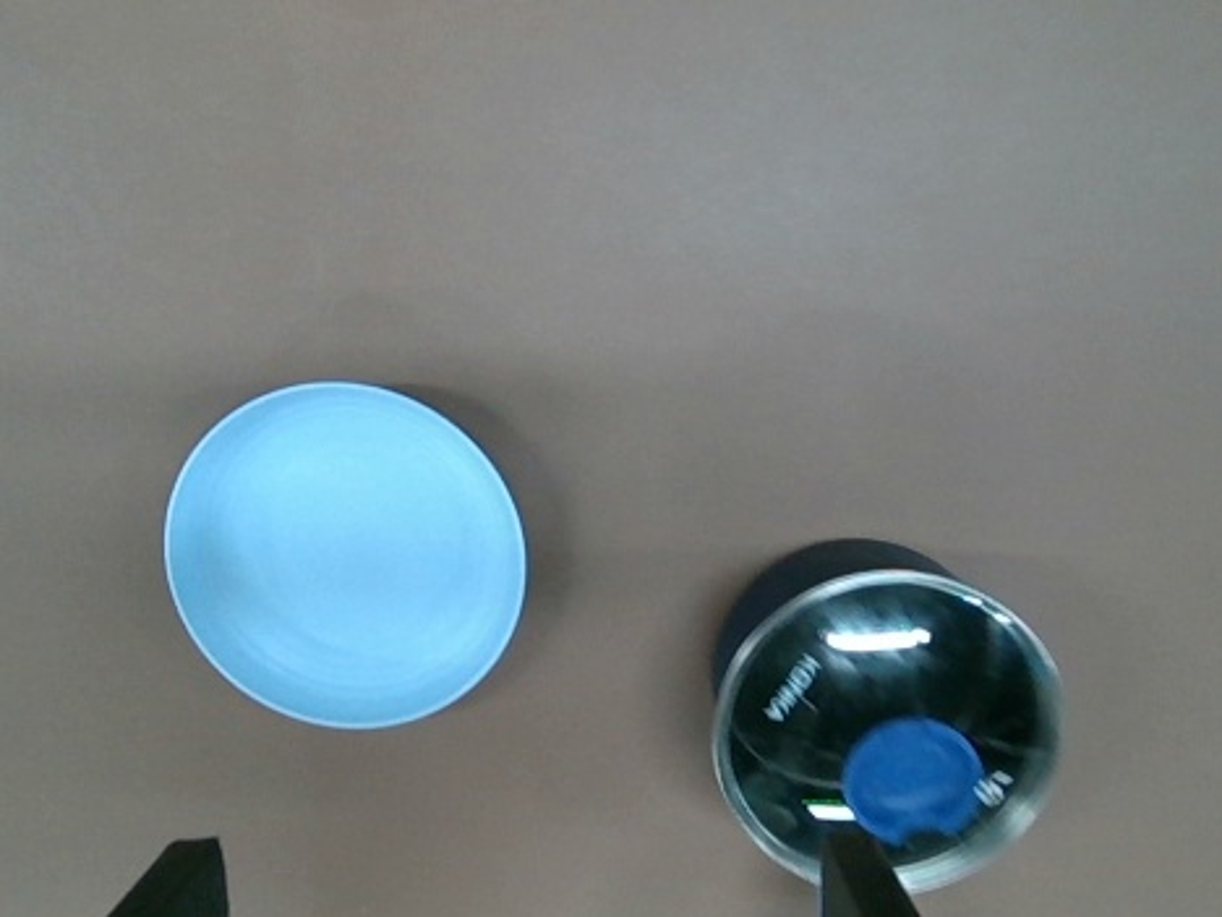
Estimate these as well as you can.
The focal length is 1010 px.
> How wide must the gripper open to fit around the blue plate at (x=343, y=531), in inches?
For the blue plate at (x=343, y=531), the width is 7.8 in.
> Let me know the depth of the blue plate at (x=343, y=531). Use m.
The blue plate at (x=343, y=531) lies at roughly 0.580 m from the camera.
